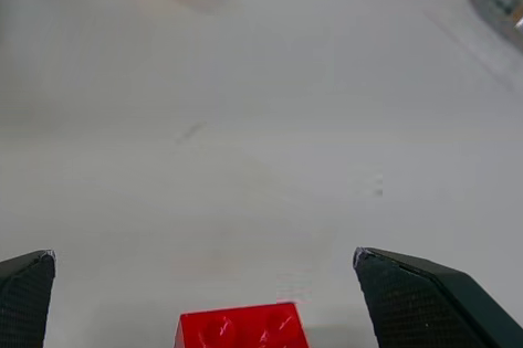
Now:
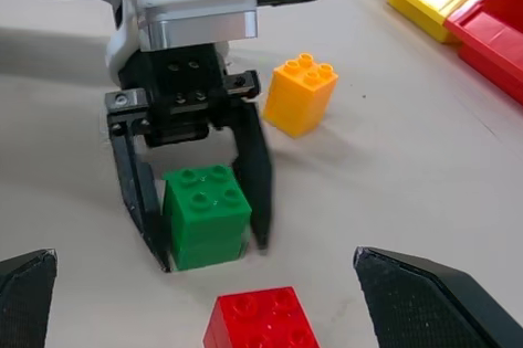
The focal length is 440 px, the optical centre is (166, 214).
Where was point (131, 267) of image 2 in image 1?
out of view
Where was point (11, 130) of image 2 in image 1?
out of view
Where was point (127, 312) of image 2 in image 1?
out of view
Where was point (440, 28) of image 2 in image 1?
out of view
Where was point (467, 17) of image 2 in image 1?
out of view
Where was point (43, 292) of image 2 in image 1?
on the gripper
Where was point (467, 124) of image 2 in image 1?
out of view
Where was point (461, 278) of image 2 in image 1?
on the gripper
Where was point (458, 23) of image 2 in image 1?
out of view
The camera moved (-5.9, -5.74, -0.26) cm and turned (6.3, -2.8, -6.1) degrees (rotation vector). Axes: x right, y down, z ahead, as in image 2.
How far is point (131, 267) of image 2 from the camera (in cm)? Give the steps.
In image 1: out of view, so can't triangulate
Depth ≈ 20.4 cm
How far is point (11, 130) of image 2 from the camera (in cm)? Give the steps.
In image 1: out of view, so can't triangulate
Depth ≈ 26.2 cm
